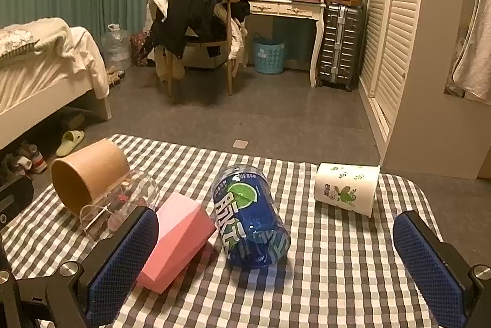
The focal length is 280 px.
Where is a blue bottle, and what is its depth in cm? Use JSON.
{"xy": [253, 233], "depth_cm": 25.1}
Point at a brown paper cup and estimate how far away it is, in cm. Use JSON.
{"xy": [84, 175], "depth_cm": 26.7}
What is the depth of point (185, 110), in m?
1.80
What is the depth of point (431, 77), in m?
1.12
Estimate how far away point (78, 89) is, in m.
1.25
